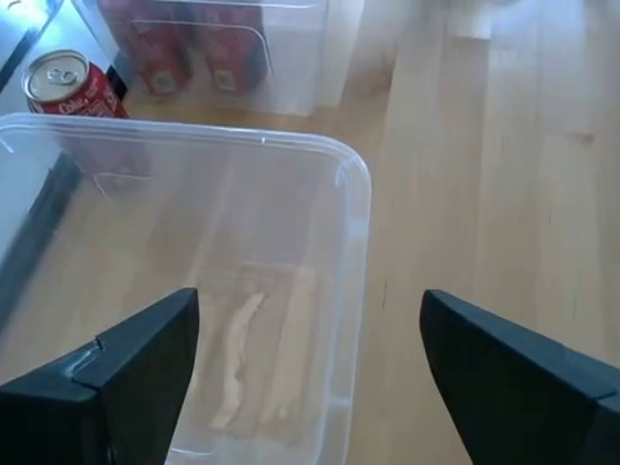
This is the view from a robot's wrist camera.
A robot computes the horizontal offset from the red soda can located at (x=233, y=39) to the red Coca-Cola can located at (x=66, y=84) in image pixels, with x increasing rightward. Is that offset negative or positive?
negative
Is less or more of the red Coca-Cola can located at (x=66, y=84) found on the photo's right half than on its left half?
less
